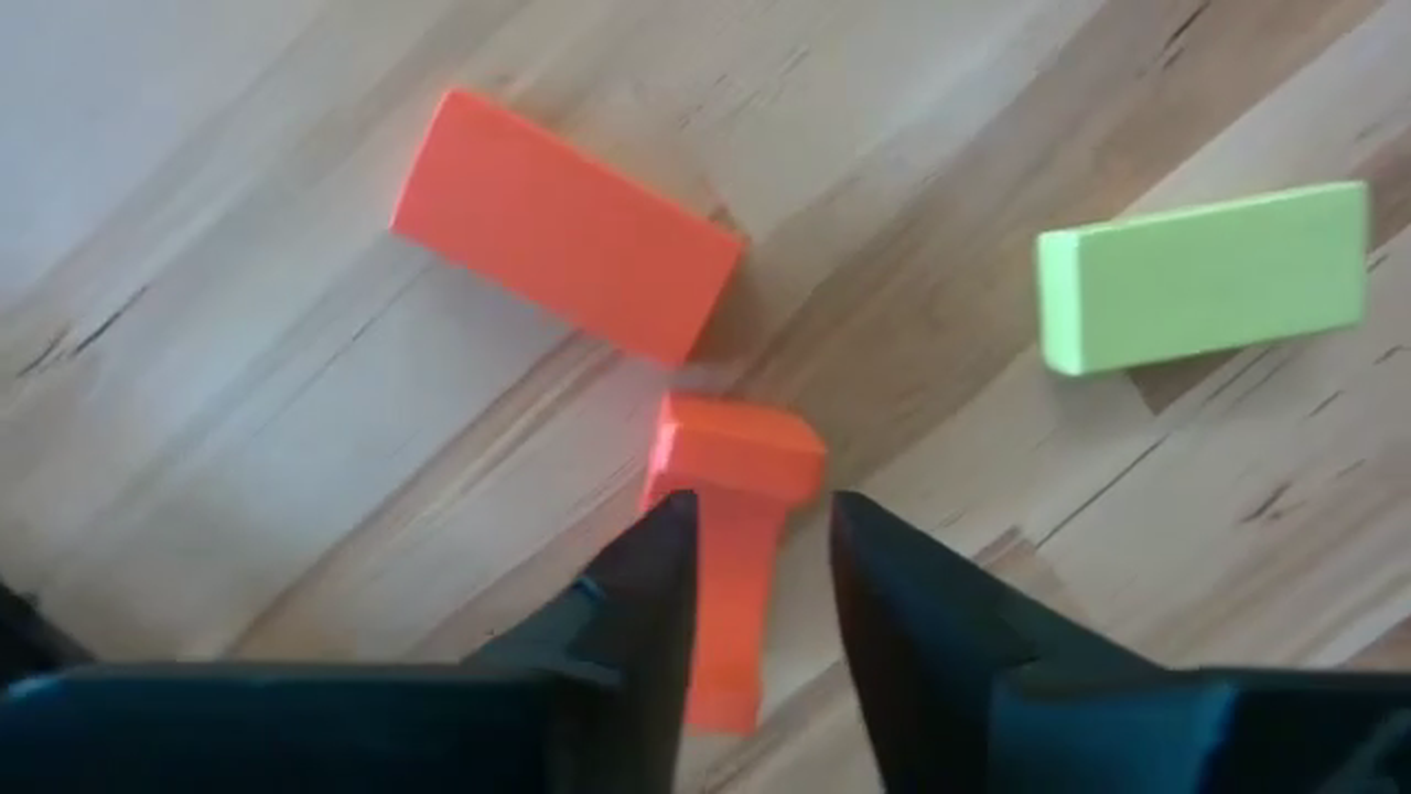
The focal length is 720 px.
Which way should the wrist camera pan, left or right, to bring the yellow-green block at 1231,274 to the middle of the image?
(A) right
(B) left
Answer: A
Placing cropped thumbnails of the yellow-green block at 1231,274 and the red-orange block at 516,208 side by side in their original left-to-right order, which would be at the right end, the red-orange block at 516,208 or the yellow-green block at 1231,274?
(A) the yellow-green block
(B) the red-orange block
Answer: A
